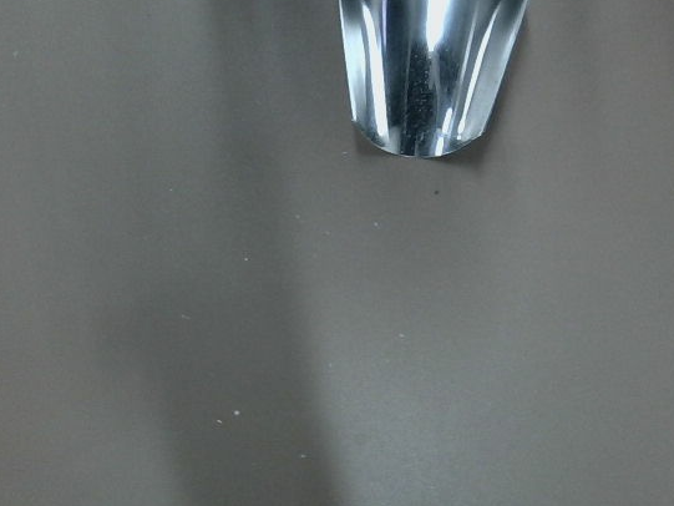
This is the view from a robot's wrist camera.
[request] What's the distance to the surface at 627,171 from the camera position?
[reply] approximately 12.2 in
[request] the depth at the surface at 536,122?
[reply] approximately 12.2 in
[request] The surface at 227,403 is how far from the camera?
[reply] approximately 12.9 in
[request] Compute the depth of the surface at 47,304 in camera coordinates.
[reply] approximately 13.1 in
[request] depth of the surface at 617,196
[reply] approximately 12.2 in
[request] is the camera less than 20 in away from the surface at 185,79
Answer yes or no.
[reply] yes
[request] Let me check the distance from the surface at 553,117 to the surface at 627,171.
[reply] approximately 2.0 in
